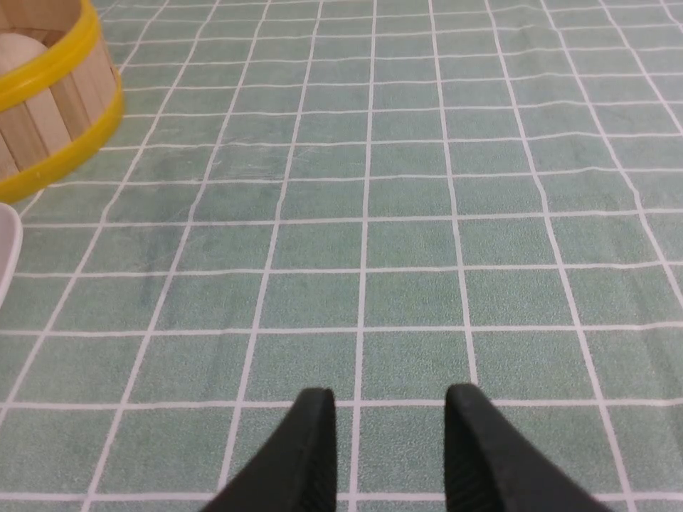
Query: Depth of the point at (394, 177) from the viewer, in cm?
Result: ~39 centimetres
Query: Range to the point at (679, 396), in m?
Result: ~0.25 metres
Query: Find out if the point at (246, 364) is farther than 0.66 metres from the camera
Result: no
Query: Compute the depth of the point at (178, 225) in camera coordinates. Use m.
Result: ~0.37 metres
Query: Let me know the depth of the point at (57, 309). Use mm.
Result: ~322 millimetres
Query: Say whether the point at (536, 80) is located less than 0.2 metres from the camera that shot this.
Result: no
